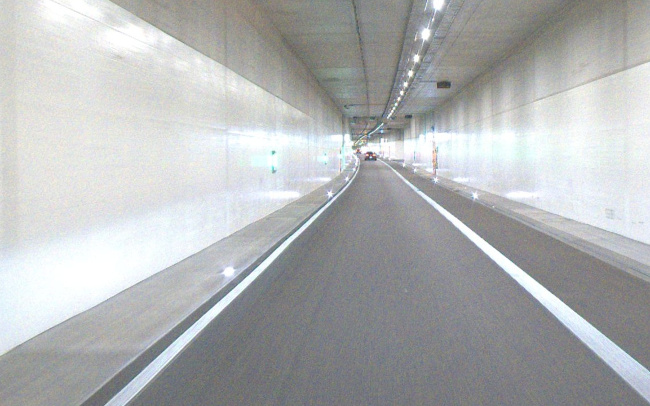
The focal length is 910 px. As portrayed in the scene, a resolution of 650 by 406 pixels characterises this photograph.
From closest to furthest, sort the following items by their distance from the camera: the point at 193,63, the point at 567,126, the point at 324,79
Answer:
the point at 193,63, the point at 567,126, the point at 324,79

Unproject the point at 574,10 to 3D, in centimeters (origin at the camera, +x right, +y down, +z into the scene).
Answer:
(588, -432, 2091)

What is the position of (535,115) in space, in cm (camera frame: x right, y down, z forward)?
(623, -247, 2647)

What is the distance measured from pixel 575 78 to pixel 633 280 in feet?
34.2

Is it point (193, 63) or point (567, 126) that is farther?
point (567, 126)

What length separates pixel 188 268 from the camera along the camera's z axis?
12.5 metres

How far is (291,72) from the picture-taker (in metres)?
29.9

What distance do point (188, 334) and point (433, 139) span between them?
6415 cm

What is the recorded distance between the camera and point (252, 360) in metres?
7.00

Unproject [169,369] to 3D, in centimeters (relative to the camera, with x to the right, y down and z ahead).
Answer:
(-113, 115, 685)

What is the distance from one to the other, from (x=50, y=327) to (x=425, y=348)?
10.4ft

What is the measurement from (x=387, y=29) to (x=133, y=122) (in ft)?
52.5

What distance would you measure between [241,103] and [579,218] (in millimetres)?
8271

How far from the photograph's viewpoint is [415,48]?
3020 centimetres

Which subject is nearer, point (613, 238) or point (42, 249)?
point (42, 249)

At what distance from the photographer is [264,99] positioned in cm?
2226

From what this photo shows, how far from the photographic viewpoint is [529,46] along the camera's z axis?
27.4 m

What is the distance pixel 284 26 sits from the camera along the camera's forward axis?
24.8 metres

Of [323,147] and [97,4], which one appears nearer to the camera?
[97,4]

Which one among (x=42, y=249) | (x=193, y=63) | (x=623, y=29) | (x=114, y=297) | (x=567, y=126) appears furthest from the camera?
(x=567, y=126)

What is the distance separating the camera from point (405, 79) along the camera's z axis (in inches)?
1668

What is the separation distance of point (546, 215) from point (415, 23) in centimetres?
594

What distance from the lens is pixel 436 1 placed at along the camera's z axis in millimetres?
20867
